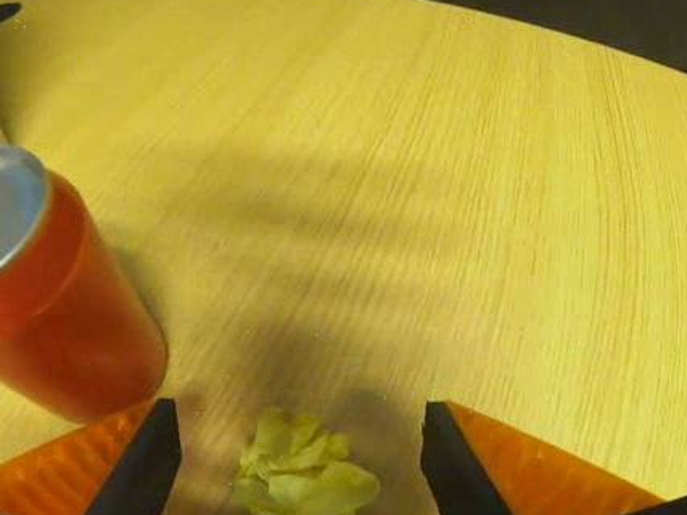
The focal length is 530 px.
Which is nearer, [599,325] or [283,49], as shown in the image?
[599,325]

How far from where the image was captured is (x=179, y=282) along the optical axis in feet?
0.770

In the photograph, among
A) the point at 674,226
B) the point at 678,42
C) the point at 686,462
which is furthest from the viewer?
the point at 678,42

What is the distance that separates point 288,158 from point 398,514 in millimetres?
218

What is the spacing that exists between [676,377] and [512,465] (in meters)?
0.165

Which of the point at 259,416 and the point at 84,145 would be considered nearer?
the point at 259,416

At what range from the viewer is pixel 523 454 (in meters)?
0.118

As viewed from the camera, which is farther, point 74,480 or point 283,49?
point 283,49

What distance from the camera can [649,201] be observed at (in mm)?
284

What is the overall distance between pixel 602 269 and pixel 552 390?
0.084 metres

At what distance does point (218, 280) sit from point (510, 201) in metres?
0.166

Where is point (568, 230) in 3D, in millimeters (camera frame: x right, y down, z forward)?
(127, -14, 267)

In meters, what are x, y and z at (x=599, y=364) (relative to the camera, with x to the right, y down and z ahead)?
(0.123, 0.060, 0.220)

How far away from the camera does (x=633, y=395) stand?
21.0cm

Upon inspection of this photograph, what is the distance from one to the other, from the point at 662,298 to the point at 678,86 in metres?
0.280

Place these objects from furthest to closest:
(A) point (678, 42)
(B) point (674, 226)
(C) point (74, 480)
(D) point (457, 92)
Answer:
1. (A) point (678, 42)
2. (D) point (457, 92)
3. (B) point (674, 226)
4. (C) point (74, 480)

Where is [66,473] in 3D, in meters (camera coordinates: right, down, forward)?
(-0.063, 0.060, 0.098)

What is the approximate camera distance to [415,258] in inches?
9.86

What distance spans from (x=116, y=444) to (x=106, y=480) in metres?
0.018

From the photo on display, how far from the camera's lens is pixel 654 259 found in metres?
0.256

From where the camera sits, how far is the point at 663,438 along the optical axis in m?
0.197

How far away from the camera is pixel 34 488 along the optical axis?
0.089m

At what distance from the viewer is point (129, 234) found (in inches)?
9.83
